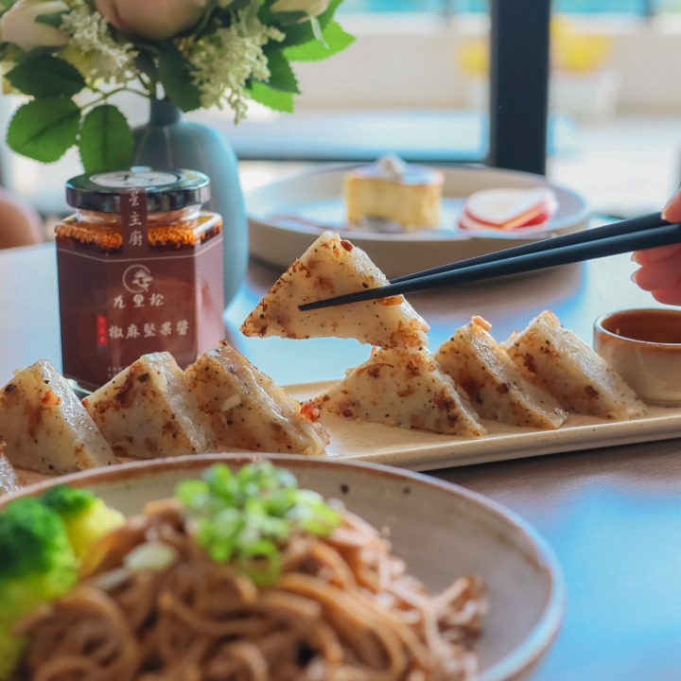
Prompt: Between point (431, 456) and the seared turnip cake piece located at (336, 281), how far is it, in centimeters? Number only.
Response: 8.6

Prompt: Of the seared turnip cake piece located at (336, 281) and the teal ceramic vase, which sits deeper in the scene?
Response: teal ceramic vase

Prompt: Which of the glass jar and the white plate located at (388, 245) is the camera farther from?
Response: white plate

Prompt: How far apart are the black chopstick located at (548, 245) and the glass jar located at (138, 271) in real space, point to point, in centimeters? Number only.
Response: 17.3

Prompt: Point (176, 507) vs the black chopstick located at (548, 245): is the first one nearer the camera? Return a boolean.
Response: true

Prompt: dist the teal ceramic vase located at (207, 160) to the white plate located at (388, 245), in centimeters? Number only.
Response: 12.0

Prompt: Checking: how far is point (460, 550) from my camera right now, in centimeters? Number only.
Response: 52.2

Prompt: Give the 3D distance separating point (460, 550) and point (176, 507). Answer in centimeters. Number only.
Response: 9.5

